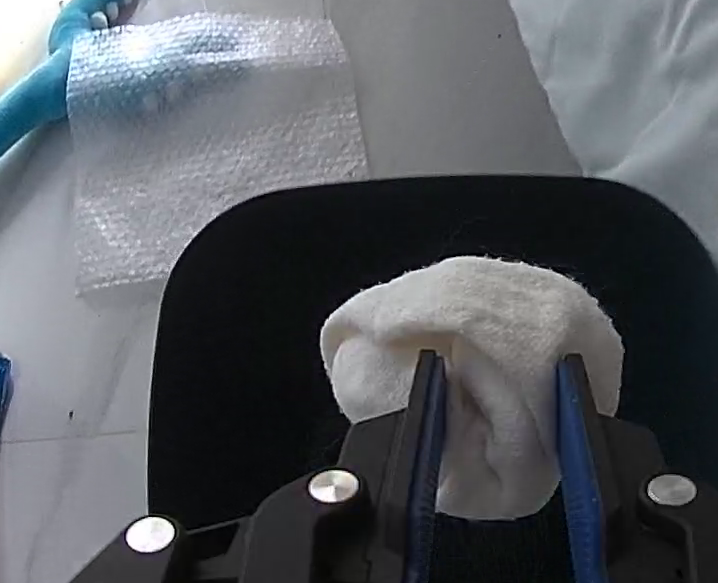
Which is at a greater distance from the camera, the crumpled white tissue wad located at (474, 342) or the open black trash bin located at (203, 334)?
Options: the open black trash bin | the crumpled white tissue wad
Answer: the open black trash bin
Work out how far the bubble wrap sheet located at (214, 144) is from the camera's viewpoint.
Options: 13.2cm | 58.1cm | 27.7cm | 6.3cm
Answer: 58.1cm
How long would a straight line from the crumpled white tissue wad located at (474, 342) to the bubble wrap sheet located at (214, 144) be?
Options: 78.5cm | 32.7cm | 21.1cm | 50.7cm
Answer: 50.7cm
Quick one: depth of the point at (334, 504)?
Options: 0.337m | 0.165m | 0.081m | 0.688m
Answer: 0.081m
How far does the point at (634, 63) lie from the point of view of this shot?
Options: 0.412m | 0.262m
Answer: 0.262m
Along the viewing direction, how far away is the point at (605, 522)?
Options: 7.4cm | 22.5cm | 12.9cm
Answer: 7.4cm
